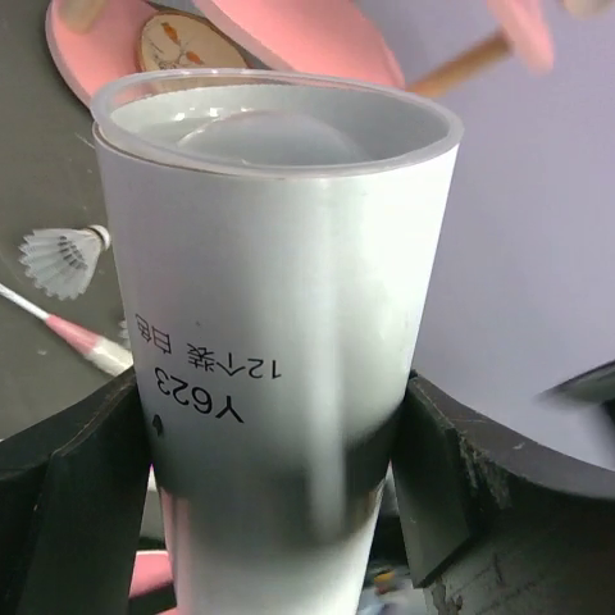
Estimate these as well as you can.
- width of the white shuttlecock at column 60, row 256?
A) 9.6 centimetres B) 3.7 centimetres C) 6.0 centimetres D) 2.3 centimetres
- C
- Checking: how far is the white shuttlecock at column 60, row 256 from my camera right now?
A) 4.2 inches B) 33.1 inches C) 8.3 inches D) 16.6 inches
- D
